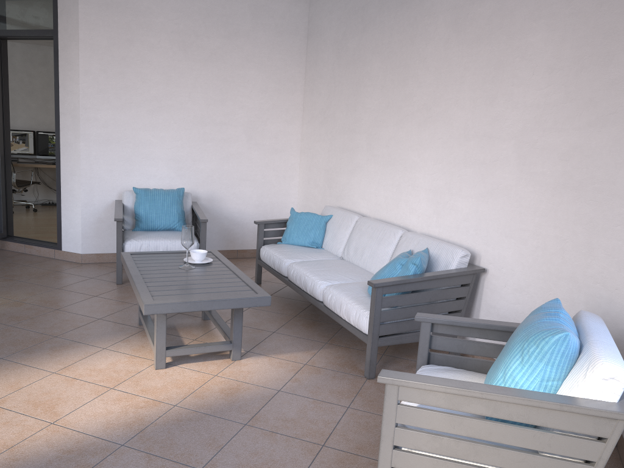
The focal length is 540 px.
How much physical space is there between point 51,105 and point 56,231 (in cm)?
307

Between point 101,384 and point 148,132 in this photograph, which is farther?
point 148,132

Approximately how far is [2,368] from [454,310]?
2.67 metres

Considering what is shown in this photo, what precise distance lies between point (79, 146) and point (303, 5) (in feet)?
9.03

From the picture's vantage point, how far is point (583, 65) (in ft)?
9.10

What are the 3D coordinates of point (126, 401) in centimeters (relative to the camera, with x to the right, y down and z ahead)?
(-95, 86, 277)

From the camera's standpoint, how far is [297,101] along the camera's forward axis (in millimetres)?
5988

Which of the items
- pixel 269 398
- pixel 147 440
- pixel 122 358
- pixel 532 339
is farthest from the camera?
pixel 122 358

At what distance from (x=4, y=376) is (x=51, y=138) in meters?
7.32

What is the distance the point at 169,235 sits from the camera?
498 cm

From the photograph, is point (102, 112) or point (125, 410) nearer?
point (125, 410)

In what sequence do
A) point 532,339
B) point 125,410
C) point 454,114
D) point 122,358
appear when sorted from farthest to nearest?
point 454,114 → point 122,358 → point 125,410 → point 532,339

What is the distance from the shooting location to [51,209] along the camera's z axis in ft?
29.9

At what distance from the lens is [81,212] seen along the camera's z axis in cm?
530

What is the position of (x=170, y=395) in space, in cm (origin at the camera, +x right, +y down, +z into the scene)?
(-75, 85, 286)

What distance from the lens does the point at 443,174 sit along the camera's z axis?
3.81 meters

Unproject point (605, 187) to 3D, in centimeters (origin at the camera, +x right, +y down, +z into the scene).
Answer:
(145, -23, 267)

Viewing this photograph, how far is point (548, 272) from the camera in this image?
9.83ft

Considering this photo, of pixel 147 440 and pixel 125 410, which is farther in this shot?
pixel 125 410

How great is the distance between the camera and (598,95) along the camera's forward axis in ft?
8.86

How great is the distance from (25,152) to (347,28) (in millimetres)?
6599

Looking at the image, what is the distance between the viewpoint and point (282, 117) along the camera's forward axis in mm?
5952

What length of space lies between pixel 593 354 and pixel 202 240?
12.2 feet
